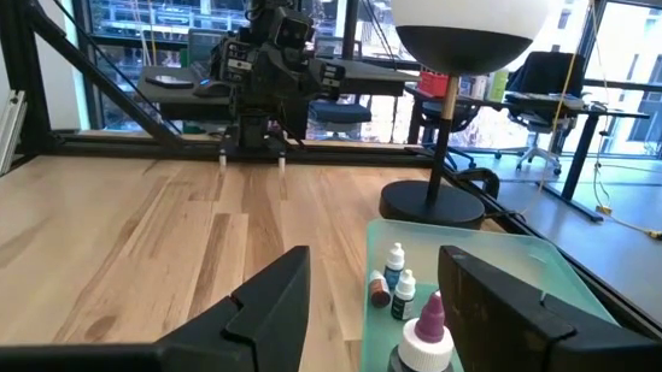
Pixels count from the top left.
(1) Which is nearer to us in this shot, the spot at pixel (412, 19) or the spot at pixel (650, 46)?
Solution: the spot at pixel (412, 19)
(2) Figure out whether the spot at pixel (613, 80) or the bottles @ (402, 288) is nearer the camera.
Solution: the bottles @ (402, 288)
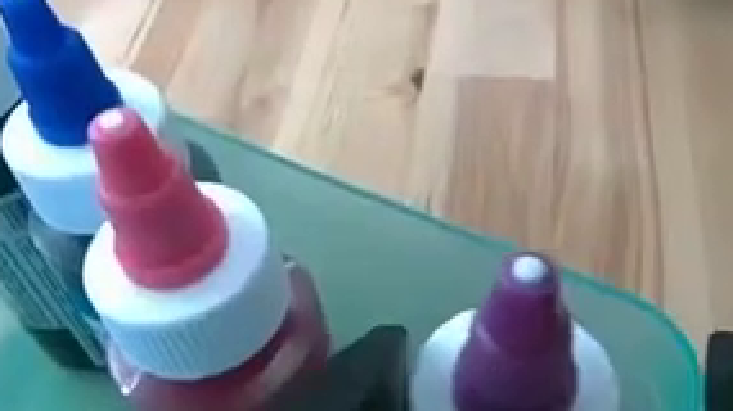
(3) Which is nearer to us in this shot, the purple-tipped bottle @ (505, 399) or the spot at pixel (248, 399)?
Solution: the purple-tipped bottle @ (505, 399)
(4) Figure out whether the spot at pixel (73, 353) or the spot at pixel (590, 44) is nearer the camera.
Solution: the spot at pixel (73, 353)
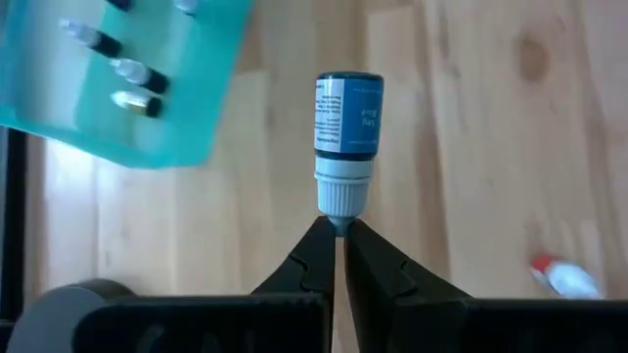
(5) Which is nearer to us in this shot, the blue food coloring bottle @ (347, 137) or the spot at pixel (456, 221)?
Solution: the blue food coloring bottle @ (347, 137)
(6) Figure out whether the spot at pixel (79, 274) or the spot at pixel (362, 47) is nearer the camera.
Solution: the spot at pixel (362, 47)
